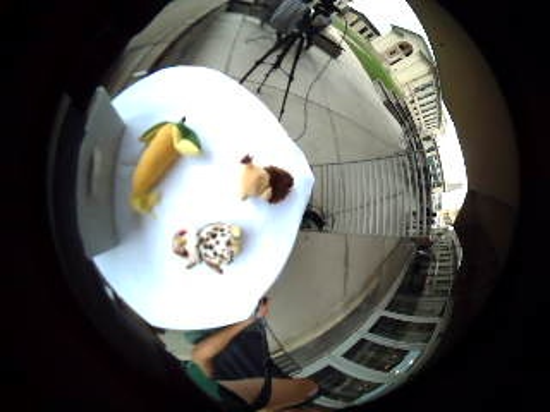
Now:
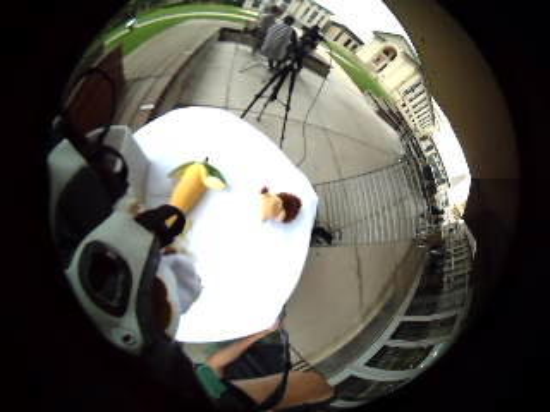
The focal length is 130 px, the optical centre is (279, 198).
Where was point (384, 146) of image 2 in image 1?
[386, 137]
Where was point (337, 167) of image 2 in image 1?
[337, 150]
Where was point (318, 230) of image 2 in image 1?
[310, 214]
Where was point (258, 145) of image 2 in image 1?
[249, 107]
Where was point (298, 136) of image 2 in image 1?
[299, 112]
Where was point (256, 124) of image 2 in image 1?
[254, 93]
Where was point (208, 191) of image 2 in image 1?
[181, 157]
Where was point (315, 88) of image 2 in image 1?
[323, 67]
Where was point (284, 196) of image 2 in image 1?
[273, 171]
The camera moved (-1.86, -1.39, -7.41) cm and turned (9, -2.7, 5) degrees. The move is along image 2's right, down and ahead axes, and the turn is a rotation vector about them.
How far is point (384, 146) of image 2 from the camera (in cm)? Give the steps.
Match in image 1: (386, 137)
Lens distortion: too large to triangulate
Depth: about 297.9 cm
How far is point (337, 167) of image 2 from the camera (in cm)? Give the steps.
Match in image 1: (337, 150)
Lens distortion: small
Without the rotation = (337, 150) rotated by (-9, 2.7, -5) degrees = (338, 166)
Shift in x = 338 - 337 = 1 px, too small to triangulate
Depth: about 184.1 cm
